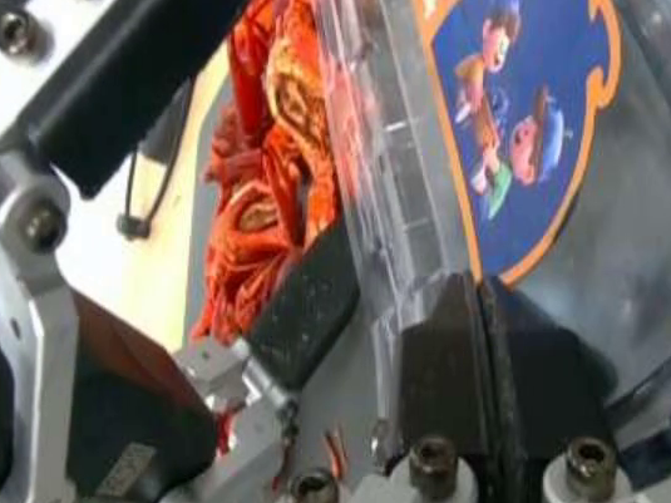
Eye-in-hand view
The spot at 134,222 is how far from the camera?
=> 25.7 in
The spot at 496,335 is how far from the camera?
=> 4.5 in
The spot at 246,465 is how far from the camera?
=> 7.0 in
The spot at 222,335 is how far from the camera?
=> 11.7 in
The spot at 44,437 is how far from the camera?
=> 4.1 in
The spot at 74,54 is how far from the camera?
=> 3.7 in
